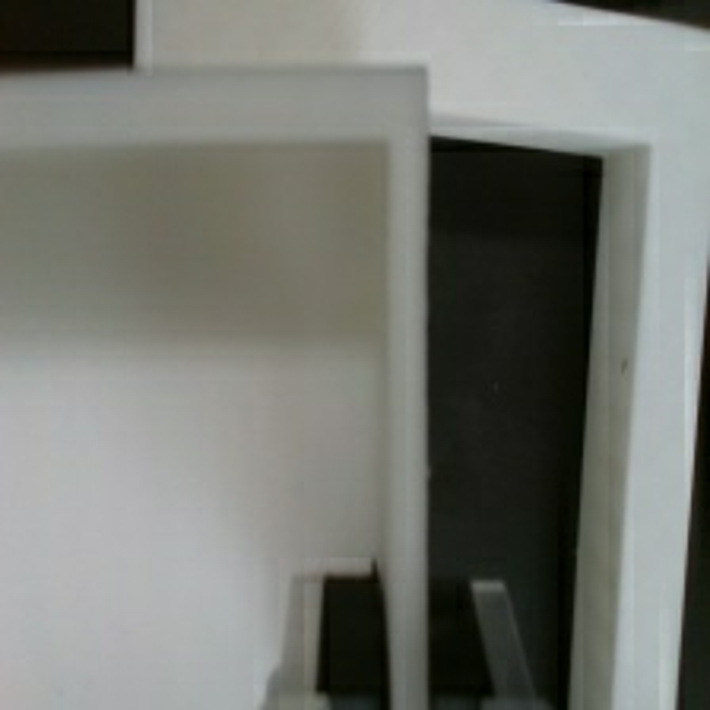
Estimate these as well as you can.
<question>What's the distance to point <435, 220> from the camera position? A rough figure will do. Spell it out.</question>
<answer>one hundred seventy-nine millimetres</answer>
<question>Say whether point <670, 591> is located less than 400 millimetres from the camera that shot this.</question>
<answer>yes</answer>
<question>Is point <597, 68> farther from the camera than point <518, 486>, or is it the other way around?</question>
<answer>point <518, 486></answer>
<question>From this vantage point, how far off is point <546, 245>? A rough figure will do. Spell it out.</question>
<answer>one hundred eighty-one millimetres</answer>
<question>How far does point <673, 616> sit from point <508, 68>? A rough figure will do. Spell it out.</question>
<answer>one hundred thirteen millimetres</answer>
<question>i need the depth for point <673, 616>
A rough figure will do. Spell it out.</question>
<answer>one hundred sixty-three millimetres</answer>
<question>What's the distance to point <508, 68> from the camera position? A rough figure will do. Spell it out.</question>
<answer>one hundred forty-eight millimetres</answer>
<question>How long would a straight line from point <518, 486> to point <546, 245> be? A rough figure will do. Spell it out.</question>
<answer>fifty-one millimetres</answer>
